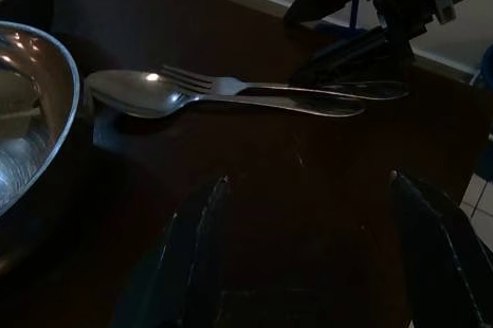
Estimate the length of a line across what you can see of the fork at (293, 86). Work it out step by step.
Real span ≈ 16.9 cm
Endpoints: (168, 78), (406, 95)
Span in pixels = sqrt((406 - 168)^2 + (95 - 78)^2) = 239 px
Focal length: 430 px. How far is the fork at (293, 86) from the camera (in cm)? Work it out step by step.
Depth = focal length * real span / span in pixels = 430 * 16.9 / 239 = 30.4 cm
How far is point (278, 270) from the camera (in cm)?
21.7
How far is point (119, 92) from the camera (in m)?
0.282
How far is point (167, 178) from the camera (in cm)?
25.5
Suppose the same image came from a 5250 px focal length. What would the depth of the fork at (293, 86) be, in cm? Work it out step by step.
Depth = focal length * real span / span in pixels = 5250 * 16.9 / 239 = 371.2 cm
